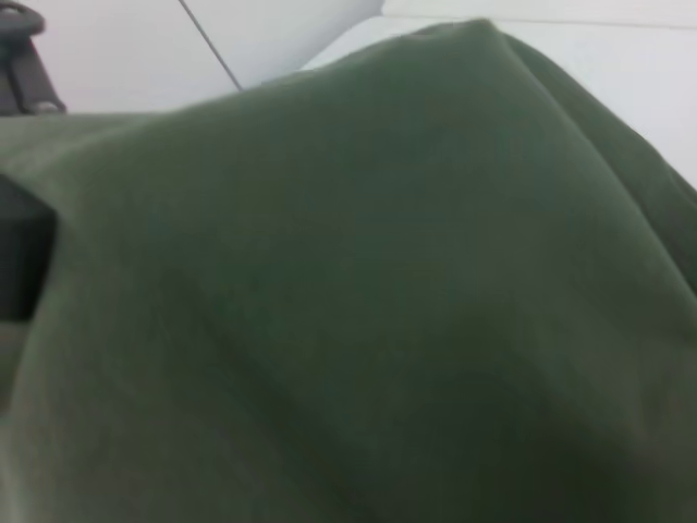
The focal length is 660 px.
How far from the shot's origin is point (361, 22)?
0.712 meters

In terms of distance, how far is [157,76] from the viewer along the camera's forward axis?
0.635 metres

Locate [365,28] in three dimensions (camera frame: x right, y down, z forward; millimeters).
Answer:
(10, -238, 668)

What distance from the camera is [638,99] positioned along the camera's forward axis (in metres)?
0.375

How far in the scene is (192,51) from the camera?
64.3 centimetres

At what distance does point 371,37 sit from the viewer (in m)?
0.645

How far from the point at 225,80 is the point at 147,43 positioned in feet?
0.271

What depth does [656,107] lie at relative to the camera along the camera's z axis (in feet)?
1.189

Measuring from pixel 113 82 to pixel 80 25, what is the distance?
0.180 ft

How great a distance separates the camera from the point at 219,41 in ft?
2.140

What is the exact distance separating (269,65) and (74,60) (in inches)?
7.39

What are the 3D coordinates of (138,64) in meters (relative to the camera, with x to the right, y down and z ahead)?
(-0.202, -0.187, 0.622)

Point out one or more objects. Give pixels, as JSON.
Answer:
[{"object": "shirt", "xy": [380, 272]}]

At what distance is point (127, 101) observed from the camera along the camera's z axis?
0.630 metres
